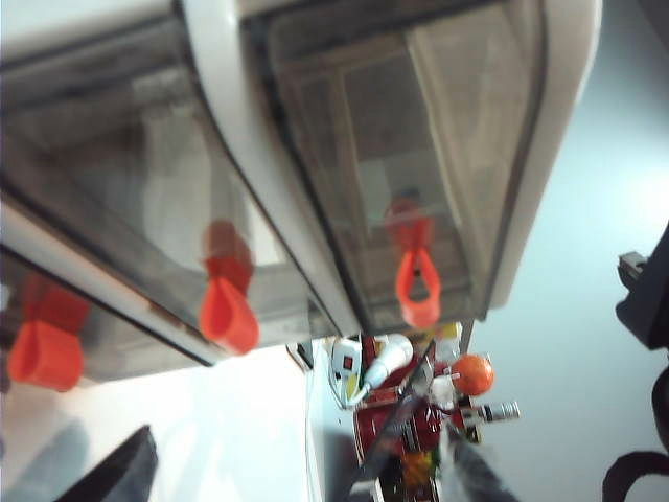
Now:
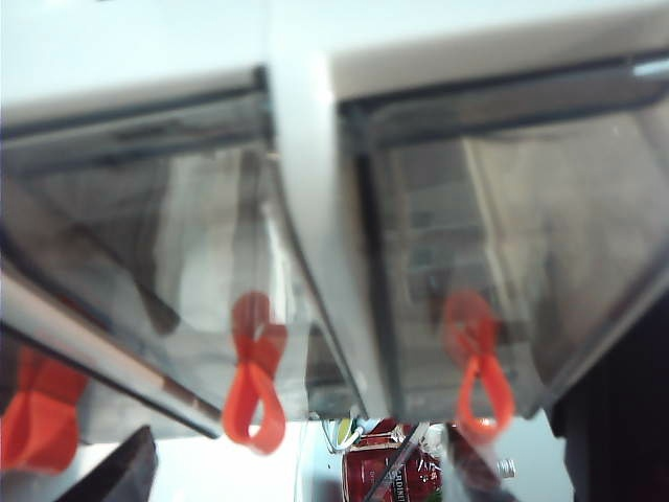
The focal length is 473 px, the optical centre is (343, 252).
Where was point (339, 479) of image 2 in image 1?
[351, 434]
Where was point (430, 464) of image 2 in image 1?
[437, 413]
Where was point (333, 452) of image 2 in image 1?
[343, 408]
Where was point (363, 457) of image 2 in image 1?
[373, 413]
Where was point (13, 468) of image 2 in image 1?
[26, 385]
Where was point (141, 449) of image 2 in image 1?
on the gripper
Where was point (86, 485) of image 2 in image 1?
on the gripper
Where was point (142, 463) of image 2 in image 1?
on the gripper
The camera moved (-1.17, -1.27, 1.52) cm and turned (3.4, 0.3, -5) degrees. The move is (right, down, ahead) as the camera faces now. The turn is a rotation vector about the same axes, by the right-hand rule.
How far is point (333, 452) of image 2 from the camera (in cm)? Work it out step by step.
Same point in image 1: (343, 408)
Lens distortion: small
With the camera's turn undone = (343, 408) rotated by (-3.4, -0.3, 5) degrees = (325, 439)
Disparity in y = 439 - 452 = -13 px
Pixels from centre = 439 - 252 = 187 px
Depth = (focal length · move down - pixels from centre · move ahead) / disparity = (473 · (-1.27) - 187 · 1.52) / (-13) = (-600.71 - 284.24) / (-13) = -884.95 / (-13) = 68.1 cm
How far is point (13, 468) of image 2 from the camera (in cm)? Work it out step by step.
Same point in image 1: (26, 385)
Lens distortion: small
With the camera's turn undone = (26, 385) rotated by (-3.4, -0.3, 5) degrees = (5, 387)
Disparity in y = 387 - 468 = -81 px
Pixels from centre = 387 - 252 = 135 px
Depth = (focal length · move down - pixels from centre · move ahead) / disparity = (473 · (-1.27) - 135 · 1.52) / (-81) = (-600.71 - 205.2) / (-81) = -805.91 / (-81) = 9.9 cm
